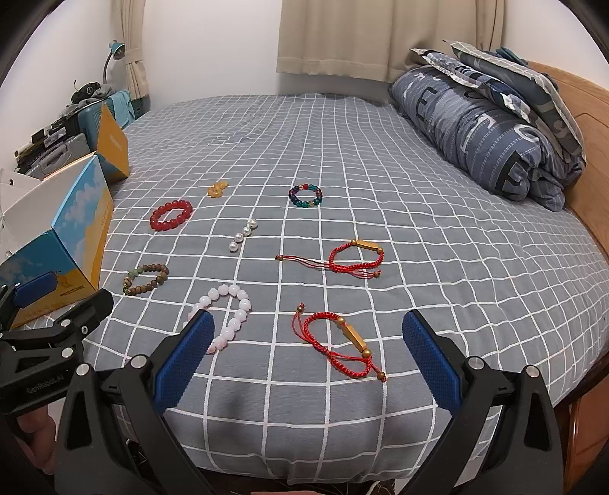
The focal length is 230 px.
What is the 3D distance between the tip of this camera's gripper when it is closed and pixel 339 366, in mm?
78

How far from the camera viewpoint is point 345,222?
33.3cm

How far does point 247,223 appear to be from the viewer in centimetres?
31.8

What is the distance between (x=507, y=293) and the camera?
0.793 ft

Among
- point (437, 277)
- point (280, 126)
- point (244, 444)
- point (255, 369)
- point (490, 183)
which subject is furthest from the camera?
point (280, 126)

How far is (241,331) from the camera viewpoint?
0.660 ft

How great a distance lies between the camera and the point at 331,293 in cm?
24.5

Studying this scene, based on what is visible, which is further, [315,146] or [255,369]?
[315,146]

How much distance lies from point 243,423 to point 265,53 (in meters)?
1.361

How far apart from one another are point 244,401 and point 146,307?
0.149 m

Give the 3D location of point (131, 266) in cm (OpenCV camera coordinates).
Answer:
(-24.4, 2.5, 24.9)

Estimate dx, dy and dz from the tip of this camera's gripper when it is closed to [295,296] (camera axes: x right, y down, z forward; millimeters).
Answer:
(-18, 13, 109)

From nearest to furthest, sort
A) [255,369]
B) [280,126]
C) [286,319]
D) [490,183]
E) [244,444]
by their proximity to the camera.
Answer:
[244,444]
[255,369]
[286,319]
[490,183]
[280,126]

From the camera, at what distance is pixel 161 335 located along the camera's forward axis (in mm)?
183

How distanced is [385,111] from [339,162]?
675 millimetres

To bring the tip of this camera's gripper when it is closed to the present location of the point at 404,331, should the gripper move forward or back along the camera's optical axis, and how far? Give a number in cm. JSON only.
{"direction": "back", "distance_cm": 1.9}

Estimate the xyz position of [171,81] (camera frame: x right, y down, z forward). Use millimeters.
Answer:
(-810, -967, 922)

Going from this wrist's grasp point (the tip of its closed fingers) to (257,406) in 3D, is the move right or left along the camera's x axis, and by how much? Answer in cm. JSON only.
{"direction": "left", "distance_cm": 4.4}

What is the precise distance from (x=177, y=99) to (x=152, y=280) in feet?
4.413

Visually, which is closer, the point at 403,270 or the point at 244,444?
the point at 244,444

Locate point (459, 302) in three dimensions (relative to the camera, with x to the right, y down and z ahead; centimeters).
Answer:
(17.7, 6.5, 23.4)

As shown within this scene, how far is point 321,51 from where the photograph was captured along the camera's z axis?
0.803 meters

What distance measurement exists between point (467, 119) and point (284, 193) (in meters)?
0.578

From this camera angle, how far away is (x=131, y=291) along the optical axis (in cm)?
21.4

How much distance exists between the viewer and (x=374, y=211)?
0.361 m

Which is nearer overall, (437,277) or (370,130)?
(437,277)

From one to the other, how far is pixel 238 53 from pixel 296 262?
1239 millimetres
